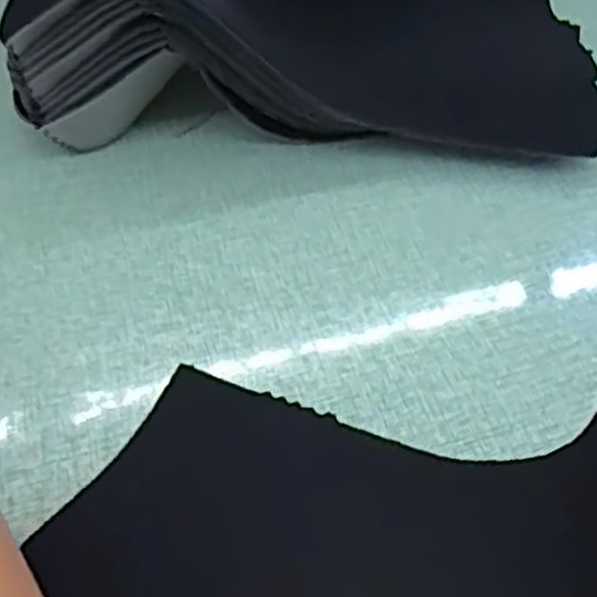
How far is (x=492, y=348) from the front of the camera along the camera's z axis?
30.6cm

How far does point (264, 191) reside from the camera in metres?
0.37

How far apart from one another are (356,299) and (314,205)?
2.47 inches

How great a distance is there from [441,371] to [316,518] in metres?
0.09

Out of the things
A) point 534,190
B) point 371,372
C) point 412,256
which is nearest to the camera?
point 371,372

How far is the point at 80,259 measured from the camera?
1.104 ft

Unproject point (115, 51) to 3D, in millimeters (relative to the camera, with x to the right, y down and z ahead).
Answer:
(-84, -114, 347)

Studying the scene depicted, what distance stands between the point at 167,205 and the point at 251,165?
0.05m

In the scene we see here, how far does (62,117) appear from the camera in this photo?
0.35 m

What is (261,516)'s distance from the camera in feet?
0.78

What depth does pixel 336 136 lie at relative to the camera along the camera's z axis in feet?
1.27

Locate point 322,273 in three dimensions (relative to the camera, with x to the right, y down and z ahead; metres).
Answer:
(0.011, -0.011, 0.331)

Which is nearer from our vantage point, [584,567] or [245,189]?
[584,567]

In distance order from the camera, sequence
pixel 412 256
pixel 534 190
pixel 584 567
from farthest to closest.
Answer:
1. pixel 534 190
2. pixel 412 256
3. pixel 584 567

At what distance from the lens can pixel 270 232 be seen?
1.149 feet

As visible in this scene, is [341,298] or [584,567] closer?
[584,567]

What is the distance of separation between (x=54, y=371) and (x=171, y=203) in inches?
4.02

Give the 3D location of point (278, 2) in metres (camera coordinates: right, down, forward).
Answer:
(-0.011, -0.160, 0.402)

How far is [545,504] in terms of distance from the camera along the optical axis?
0.729 feet

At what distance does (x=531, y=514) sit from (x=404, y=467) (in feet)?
0.13

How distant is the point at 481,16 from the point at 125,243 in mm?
235

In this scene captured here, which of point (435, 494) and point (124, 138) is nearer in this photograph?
point (435, 494)

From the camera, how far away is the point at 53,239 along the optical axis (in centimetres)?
34.2
